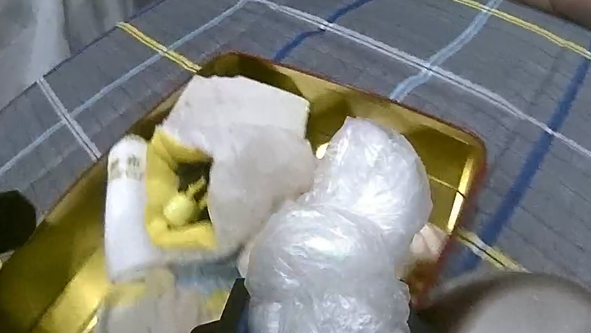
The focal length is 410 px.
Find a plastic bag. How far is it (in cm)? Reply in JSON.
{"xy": [328, 300], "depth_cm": 9.0}
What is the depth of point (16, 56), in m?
0.605
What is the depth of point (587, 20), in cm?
28.4
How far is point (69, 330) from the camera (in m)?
0.188
